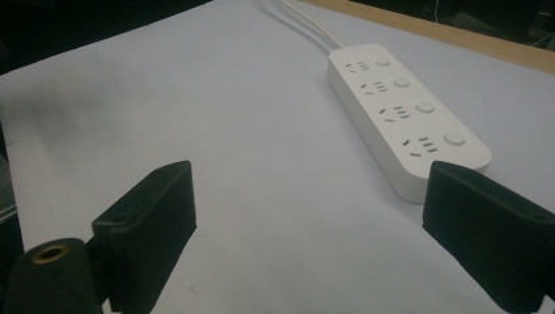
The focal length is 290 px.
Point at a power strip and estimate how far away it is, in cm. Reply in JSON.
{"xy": [412, 132], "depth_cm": 22.8}
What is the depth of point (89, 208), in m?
0.24
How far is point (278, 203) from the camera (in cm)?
23.3
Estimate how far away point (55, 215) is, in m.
0.24
